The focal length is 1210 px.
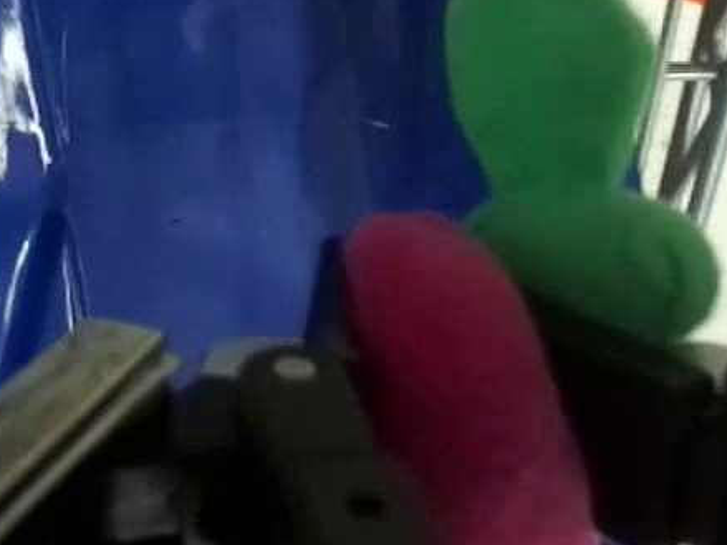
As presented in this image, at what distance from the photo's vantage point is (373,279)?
0.148 m

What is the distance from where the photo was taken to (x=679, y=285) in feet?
0.504

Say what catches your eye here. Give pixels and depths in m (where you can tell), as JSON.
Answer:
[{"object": "purple toy", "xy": [447, 332], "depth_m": 0.137}, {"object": "blue container", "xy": [204, 125]}]

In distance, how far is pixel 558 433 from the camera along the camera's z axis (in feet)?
0.398

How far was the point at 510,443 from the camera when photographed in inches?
5.01

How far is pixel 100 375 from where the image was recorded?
0.120 meters

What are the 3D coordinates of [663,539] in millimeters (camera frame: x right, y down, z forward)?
(22, 20, 98)

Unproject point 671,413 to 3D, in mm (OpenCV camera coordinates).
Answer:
(31, 14, 131)

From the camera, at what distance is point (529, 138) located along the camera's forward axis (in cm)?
17.5

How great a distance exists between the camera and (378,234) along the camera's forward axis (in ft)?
0.511

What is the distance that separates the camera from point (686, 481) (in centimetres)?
10.5
